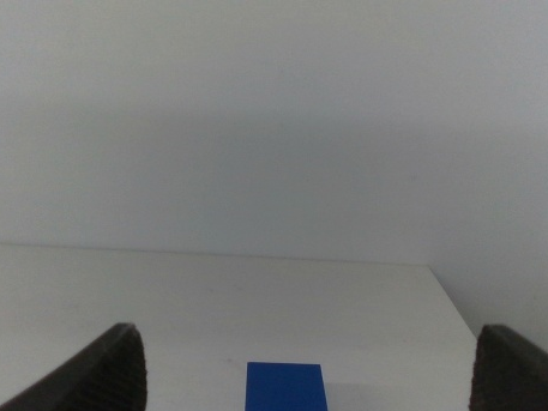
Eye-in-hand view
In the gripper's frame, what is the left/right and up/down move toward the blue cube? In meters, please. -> 0.01 meters left and 0.15 meters down
